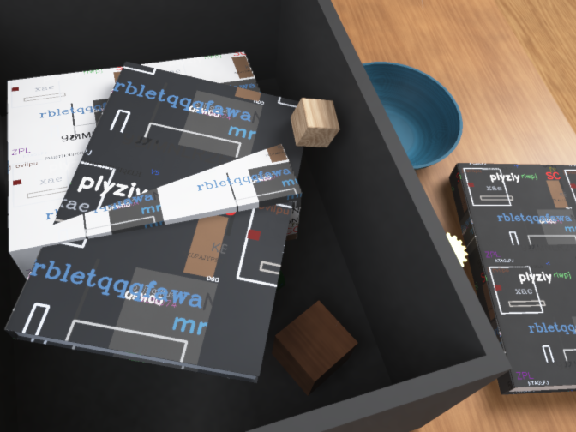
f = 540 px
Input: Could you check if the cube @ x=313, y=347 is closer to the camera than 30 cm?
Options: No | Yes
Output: No
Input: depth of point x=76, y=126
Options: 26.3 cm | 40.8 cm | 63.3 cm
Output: 40.8 cm
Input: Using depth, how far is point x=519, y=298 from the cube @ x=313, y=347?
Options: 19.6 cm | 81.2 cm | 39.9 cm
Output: 19.6 cm
